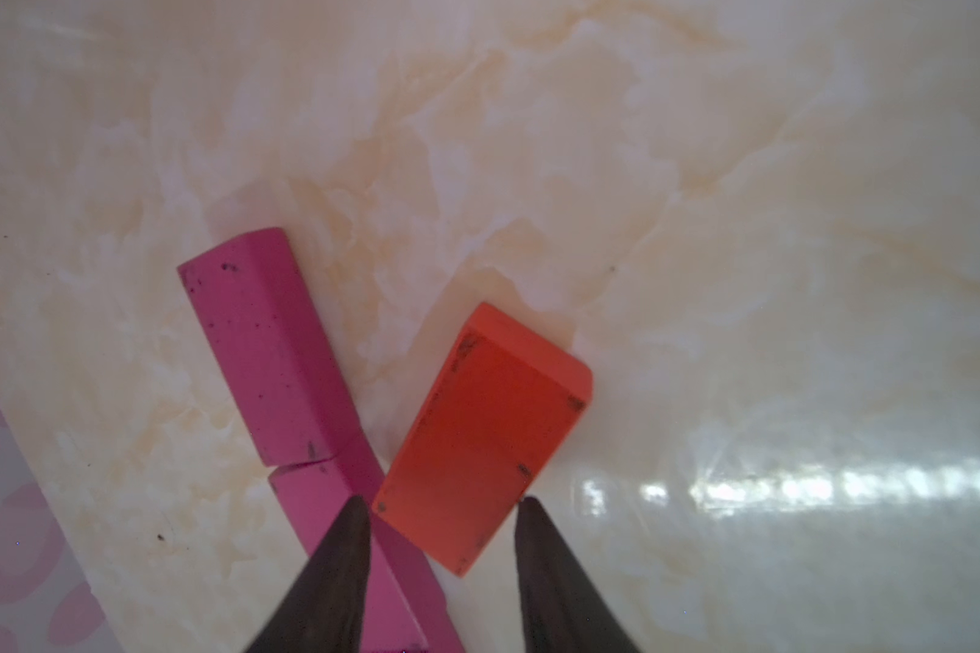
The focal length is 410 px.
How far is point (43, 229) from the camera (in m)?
0.154
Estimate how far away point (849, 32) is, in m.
0.064
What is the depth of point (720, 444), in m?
0.087
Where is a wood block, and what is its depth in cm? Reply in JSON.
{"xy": [510, 398], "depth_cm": 8.4}
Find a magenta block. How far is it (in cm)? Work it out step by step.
Pixel: (242, 281)
Edge pixels: (227, 241), (314, 460)
Size in pixels = sqrt((314 - 227)**2 + (460 - 241)**2) = 236 px
Physical size ~ 5.9 cm
Distance = focal length * physical size / size in pixels = 410 * 5.9 / 236 = 10.2 cm
